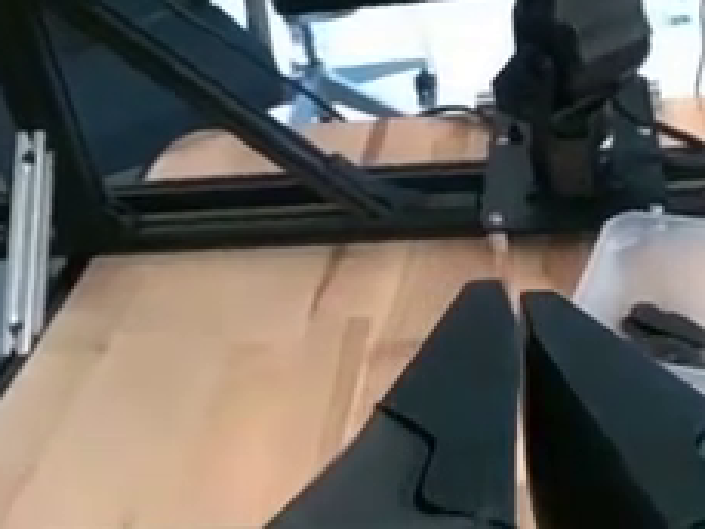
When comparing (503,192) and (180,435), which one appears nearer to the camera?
(180,435)

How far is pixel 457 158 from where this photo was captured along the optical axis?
0.78 metres

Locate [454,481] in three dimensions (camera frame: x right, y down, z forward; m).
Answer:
(0.007, 0.014, 0.065)

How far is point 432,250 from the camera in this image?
698mm

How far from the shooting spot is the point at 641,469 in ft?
0.22

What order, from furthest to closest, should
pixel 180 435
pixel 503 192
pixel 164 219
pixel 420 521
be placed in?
pixel 164 219 > pixel 503 192 > pixel 180 435 > pixel 420 521

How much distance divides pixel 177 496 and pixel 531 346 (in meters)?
0.50

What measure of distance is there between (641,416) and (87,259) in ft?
2.39

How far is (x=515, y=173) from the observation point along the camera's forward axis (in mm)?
708

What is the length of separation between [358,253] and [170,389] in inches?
6.38

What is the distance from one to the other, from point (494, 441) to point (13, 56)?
26.15 inches

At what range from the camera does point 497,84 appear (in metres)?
0.66

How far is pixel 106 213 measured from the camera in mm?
753

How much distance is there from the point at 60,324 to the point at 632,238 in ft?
1.27

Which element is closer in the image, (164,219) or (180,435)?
(180,435)

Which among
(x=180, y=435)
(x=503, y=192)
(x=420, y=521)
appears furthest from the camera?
(x=503, y=192)

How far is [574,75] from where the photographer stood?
1.982 ft

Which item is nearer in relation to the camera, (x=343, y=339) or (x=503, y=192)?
(x=343, y=339)

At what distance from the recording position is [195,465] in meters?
0.57

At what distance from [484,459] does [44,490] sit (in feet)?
1.82

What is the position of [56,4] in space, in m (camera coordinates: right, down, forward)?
(-0.191, -0.170, 0.652)

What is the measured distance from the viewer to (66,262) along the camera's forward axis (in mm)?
771

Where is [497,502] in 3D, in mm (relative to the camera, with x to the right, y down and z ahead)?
(9, 15, 63)
